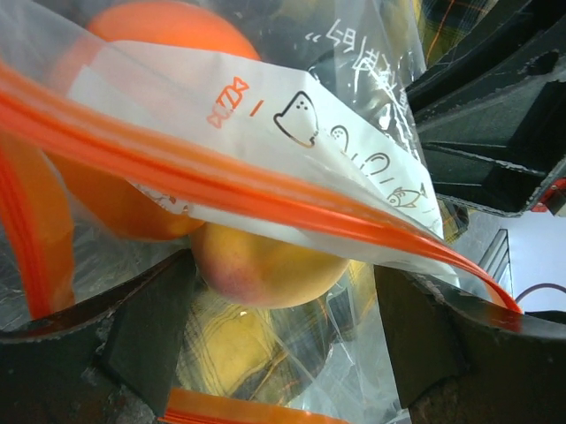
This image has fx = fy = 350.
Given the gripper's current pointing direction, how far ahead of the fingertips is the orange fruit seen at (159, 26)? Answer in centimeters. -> Approx. 2.4 centimetres.
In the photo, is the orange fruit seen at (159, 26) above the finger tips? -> Yes.
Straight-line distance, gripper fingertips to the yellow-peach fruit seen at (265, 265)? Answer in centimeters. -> Approx. 2.5 centimetres.
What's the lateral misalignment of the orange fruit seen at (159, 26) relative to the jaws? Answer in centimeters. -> 3.5 centimetres left.
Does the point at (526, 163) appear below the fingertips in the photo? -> No.
